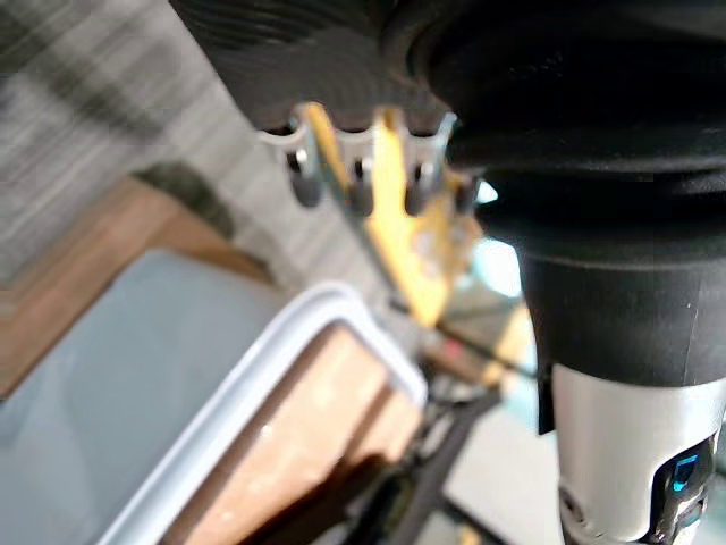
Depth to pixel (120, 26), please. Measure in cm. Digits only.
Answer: 47.3
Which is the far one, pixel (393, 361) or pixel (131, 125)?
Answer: pixel (131, 125)
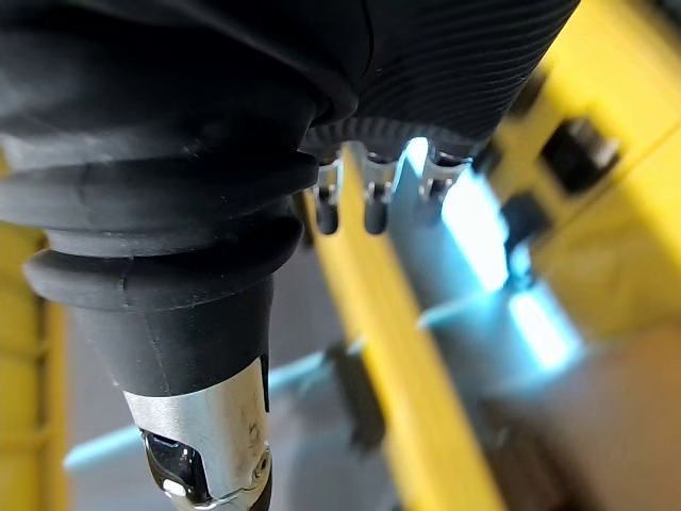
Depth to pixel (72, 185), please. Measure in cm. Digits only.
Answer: 4.6
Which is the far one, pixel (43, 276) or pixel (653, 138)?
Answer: pixel (653, 138)
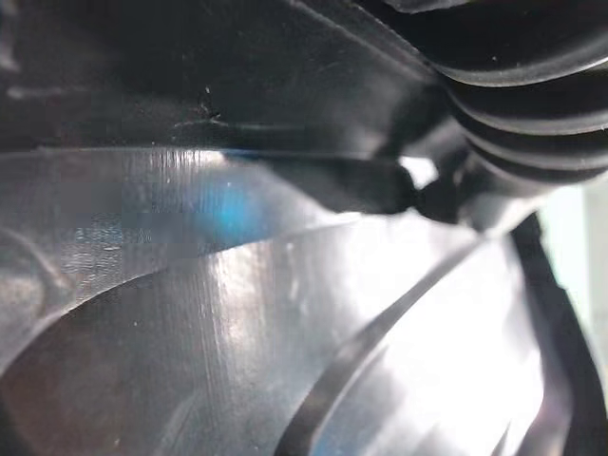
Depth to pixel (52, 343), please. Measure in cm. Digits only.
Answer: 7.7
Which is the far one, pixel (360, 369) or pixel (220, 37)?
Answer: pixel (360, 369)
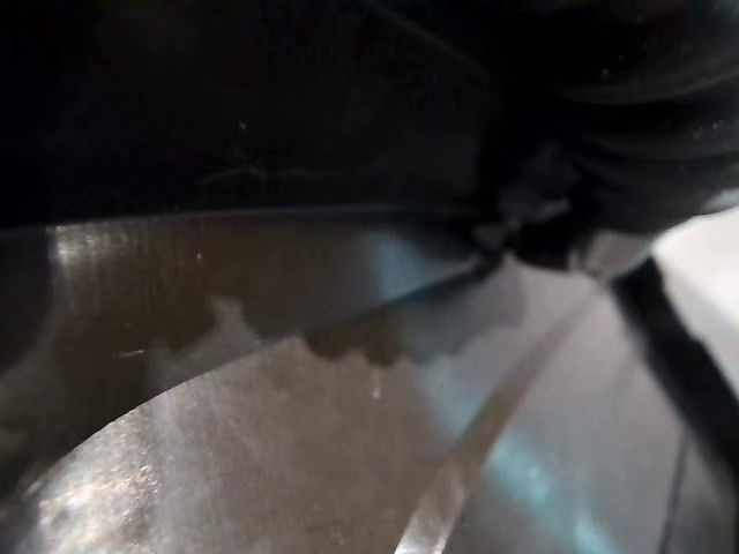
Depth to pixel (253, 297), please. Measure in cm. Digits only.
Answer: 6.6
